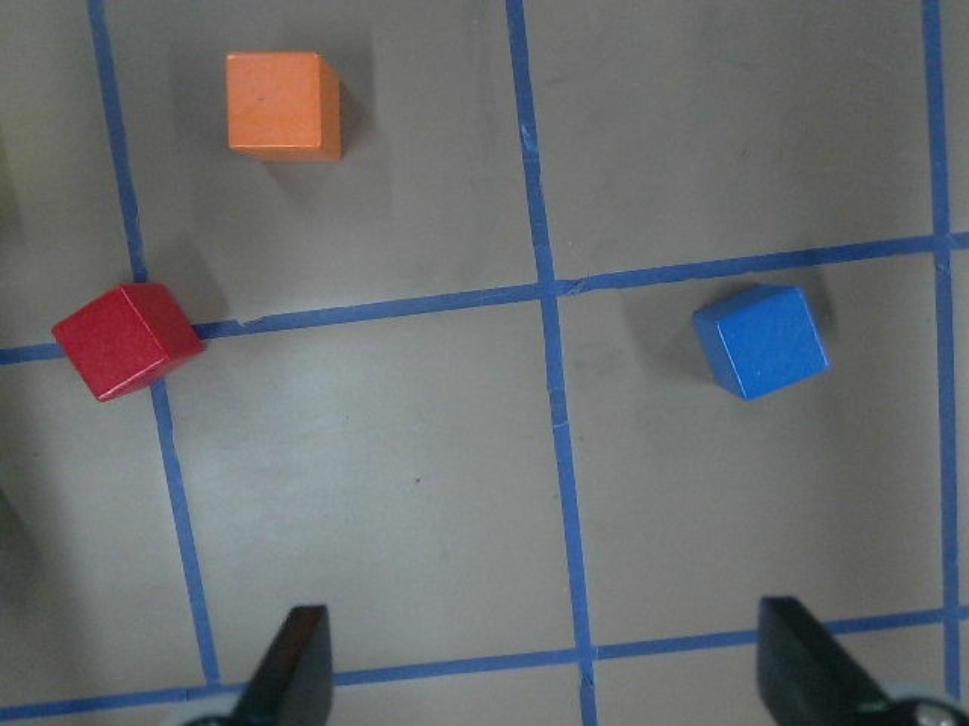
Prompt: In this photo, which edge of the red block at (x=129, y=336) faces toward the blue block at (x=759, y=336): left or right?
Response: right

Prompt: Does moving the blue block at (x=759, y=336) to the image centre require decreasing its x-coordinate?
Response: yes

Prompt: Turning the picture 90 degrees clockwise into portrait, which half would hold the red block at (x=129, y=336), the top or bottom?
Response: top

